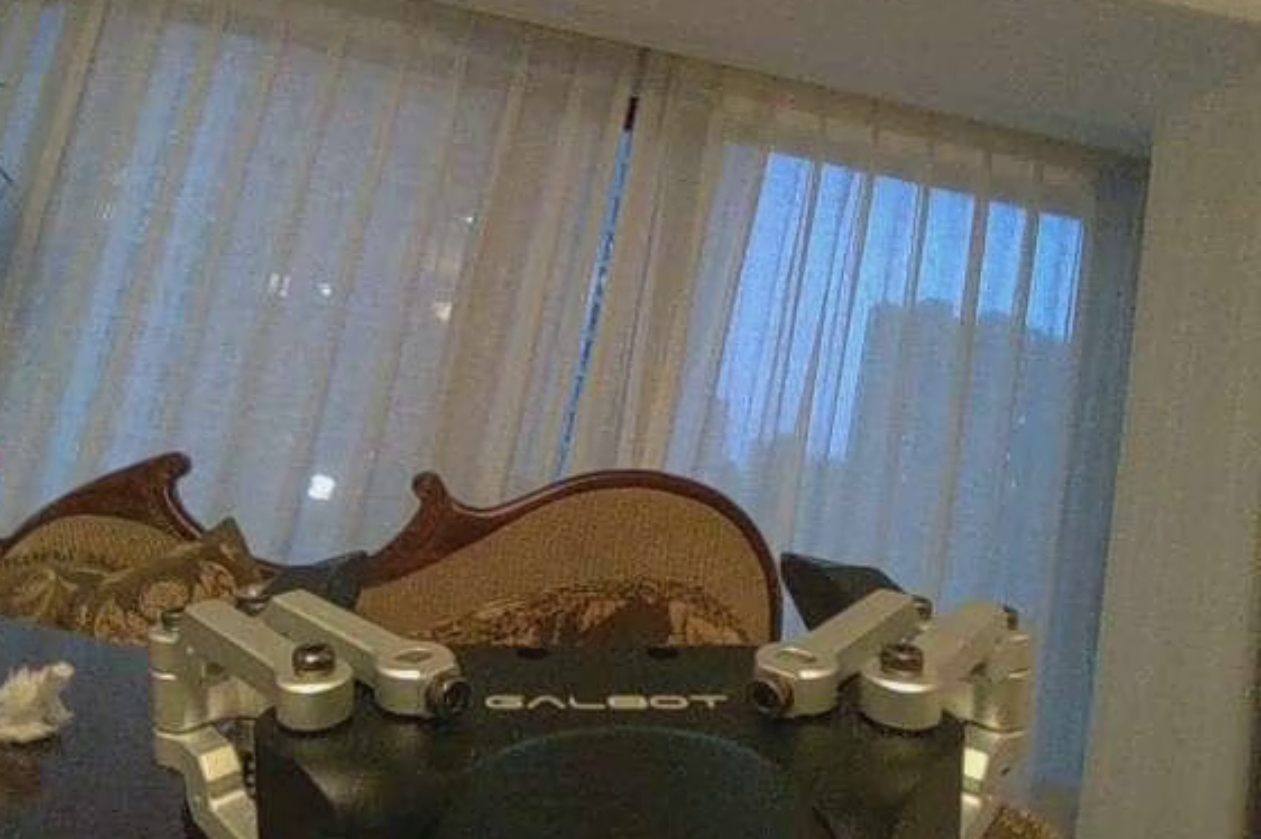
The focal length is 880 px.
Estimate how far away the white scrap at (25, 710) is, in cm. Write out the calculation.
True size ~ 3.7 cm
Endpoints: (25, 667), (25, 741)
Size in the image = 741 - 667 = 74 px
Distance = focal length * true size / size in the image = 880 * 3.7 / 74 = 44.0 cm
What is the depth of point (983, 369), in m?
2.64
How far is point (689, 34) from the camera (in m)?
2.39
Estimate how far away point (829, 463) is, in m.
2.61
